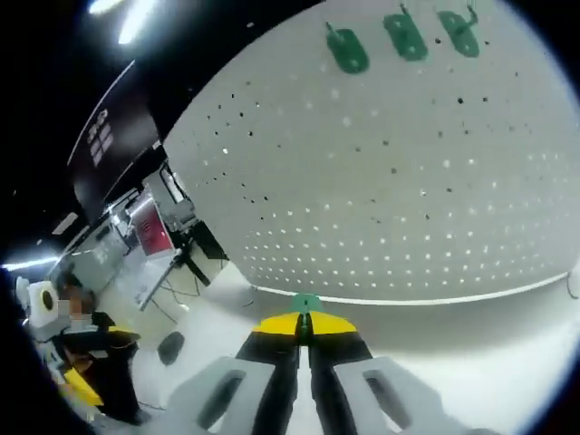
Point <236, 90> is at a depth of 16 centimeters.
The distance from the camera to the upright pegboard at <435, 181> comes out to 14 centimeters.
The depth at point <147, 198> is 50 centimeters.
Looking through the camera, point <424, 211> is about 16 centimeters away.
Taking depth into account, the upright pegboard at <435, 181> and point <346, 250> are 13 centimeters apart.
